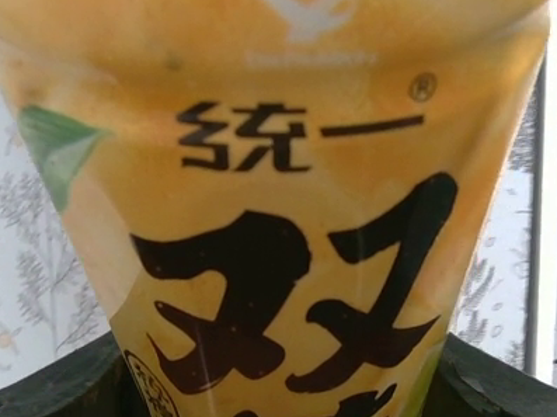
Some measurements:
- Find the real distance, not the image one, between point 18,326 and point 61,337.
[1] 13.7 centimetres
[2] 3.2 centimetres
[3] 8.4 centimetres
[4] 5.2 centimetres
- [2] 3.2 centimetres
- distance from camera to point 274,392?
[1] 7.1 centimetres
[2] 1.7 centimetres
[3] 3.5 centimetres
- [1] 7.1 centimetres
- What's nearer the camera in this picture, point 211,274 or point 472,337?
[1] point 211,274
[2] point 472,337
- [1] point 211,274
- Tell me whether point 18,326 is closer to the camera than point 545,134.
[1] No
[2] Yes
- [1] No
